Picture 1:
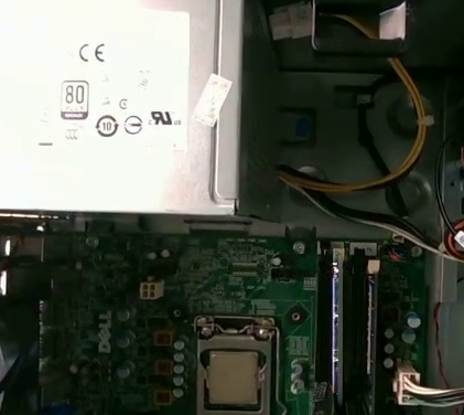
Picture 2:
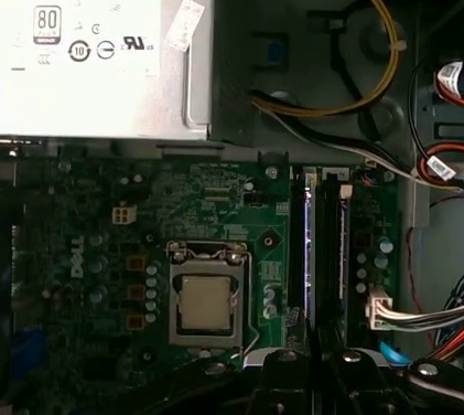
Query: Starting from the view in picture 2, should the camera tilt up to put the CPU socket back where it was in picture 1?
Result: yes
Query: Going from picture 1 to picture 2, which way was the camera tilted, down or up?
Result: down
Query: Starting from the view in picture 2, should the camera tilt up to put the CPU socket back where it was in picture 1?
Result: yes
